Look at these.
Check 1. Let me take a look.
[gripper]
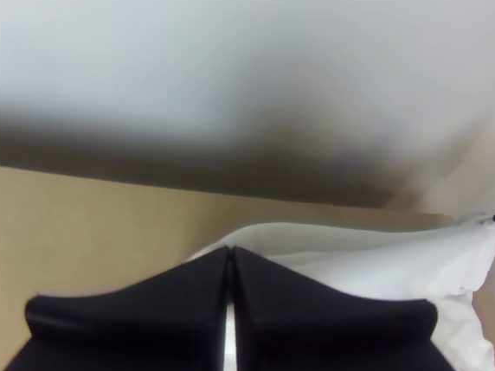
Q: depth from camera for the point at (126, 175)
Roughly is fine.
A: Approximately 522 mm
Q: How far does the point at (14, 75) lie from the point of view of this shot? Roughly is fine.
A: Approximately 309 mm
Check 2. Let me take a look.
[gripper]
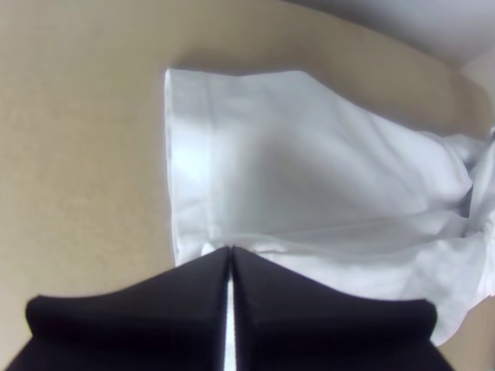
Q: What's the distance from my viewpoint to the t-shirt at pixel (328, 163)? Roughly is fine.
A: Approximately 204 mm
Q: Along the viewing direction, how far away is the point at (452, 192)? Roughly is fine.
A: Approximately 296 mm
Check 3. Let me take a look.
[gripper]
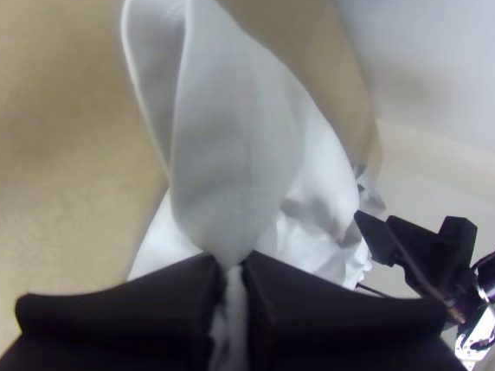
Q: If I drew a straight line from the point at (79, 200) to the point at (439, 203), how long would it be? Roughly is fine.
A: Approximately 2027 mm
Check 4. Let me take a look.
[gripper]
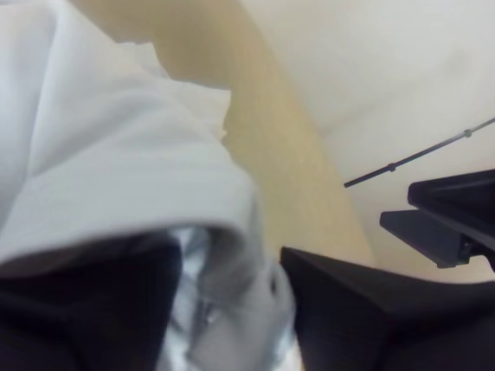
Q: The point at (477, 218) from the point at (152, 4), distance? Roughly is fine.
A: Approximately 306 mm
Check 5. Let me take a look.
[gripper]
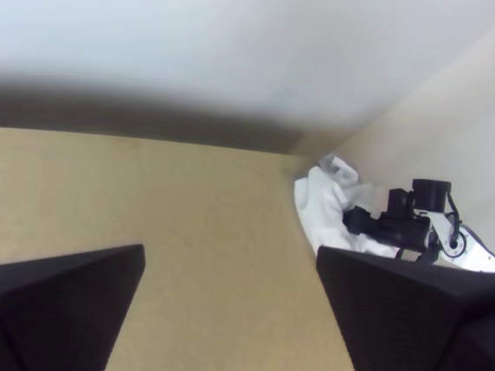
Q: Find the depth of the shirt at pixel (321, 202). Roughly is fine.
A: Approximately 523 mm
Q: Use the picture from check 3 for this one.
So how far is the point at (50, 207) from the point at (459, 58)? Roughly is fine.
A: Approximately 697 mm
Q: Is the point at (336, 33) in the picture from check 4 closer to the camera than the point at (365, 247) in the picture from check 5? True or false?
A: False
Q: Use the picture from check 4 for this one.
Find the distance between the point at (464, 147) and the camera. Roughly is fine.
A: Approximately 1198 mm
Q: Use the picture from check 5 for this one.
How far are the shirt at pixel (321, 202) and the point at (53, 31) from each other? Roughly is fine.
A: Approximately 553 mm
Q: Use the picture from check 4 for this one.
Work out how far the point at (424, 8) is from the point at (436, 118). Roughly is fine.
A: Approximately 564 mm
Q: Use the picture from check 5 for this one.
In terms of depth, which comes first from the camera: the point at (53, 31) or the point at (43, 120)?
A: The point at (53, 31)
